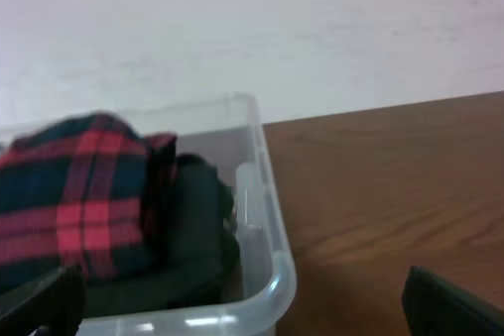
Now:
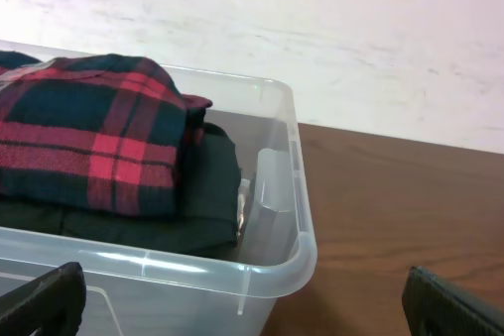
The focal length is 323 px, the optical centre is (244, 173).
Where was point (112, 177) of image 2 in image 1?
[82, 247]
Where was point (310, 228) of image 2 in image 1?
[284, 246]
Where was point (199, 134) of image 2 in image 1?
[173, 170]
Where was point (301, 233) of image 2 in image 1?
[275, 254]
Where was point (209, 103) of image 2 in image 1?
[174, 137]
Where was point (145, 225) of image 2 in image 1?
[132, 282]
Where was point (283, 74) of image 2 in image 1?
[252, 81]
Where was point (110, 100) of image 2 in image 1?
[67, 169]
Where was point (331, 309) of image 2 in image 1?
[353, 306]
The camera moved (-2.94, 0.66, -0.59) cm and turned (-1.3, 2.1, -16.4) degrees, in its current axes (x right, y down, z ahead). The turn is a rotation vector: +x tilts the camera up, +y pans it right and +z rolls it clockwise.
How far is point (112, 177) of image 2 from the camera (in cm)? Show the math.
Same point in image 1: (82, 247)
Lens distortion: small
Without the rotation = (82, 247) rotated by (1.3, -2.1, 16.4) degrees = (54, 190)
Parallax in x = 54 - 112 = -58 px
Pixels from centre = 54 - 244 = -190 px
Depth = (focal length * move right - pixels from centre * move ahead) / parallax = (323 * (-2.94) - (-190) * (-0.59)) / (-58) = (-949.62 - 112.1) / (-58) = -1061.72 / (-58) = 18.3 cm
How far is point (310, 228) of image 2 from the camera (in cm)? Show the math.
Same point in image 1: (284, 246)
Lens distortion: small
Without the rotation = (284, 246) rotated by (1.3, -2.1, 16.4) degrees = (251, 245)
Parallax in x = 251 - 310 = -59 px
Pixels from centre = 251 - 244 = 7 px
Depth = (focal length * move right - pixels from centre * move ahead) / parallax = (323 * (-2.94) - 7 * (-0.59)) / (-59) = (-949.62 - (-4.13)) / (-59) = -945.49 / (-59) = 16.0 cm
